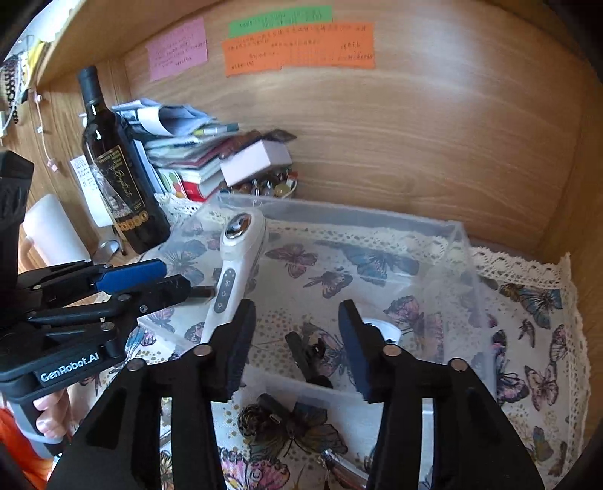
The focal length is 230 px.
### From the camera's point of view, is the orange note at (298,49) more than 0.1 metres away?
Yes

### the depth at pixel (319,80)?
0.233 metres

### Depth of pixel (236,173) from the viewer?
0.281 metres

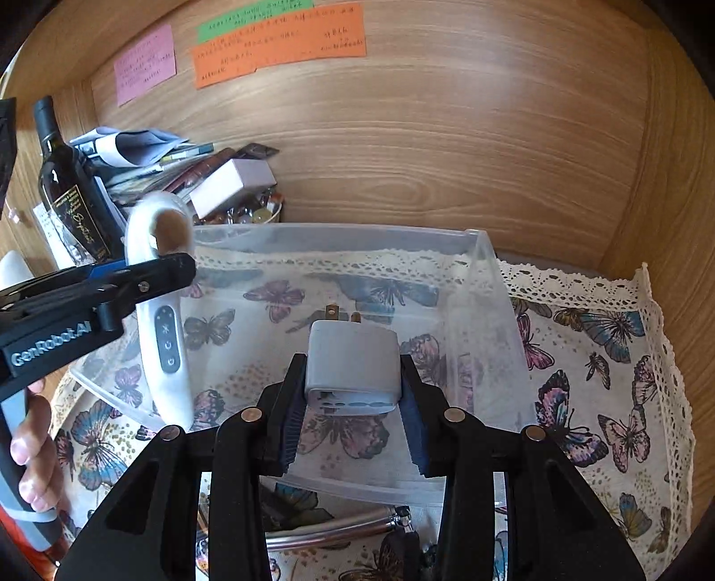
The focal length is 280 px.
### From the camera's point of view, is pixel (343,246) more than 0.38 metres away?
No

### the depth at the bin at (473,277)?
0.186 metres

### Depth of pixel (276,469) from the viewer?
0.062 metres

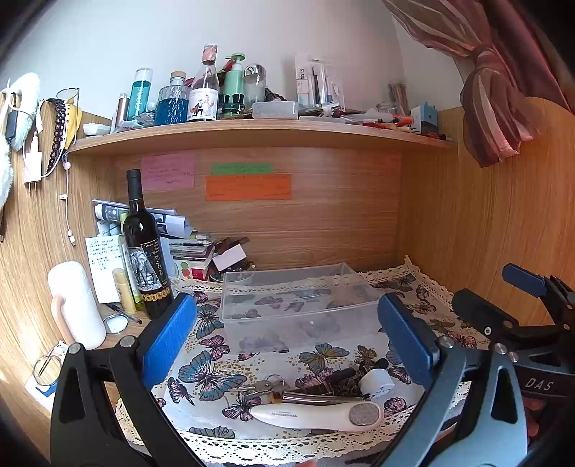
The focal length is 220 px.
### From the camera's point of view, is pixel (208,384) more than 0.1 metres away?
Yes

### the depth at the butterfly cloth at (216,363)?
0.269 metres

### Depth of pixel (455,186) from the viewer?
0.355 metres

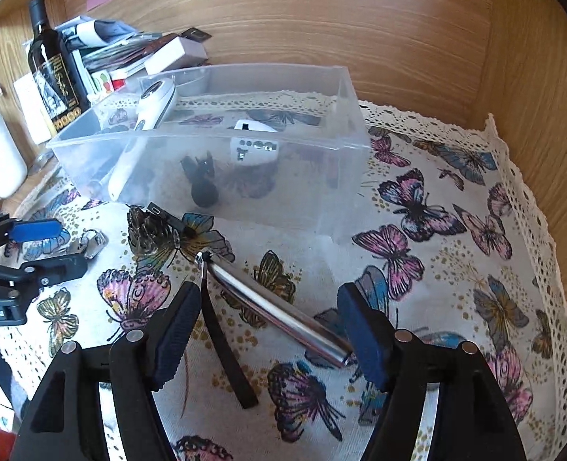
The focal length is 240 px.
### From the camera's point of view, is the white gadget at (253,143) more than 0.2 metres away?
No

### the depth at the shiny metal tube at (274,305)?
0.122 metres

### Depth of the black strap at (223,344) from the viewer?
0.117 metres

